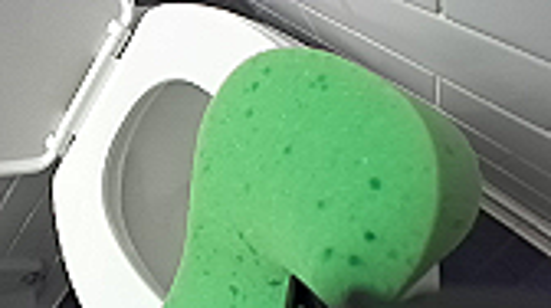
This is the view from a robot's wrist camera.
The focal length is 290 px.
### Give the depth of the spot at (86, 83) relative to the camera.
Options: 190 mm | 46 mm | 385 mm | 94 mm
385 mm

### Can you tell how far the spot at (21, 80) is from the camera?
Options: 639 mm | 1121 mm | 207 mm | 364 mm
364 mm

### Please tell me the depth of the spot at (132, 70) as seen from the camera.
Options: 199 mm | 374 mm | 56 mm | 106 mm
374 mm

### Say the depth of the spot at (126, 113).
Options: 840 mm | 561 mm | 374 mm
374 mm

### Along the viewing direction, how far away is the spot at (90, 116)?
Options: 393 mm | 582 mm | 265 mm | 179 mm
393 mm

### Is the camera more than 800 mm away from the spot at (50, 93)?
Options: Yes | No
No

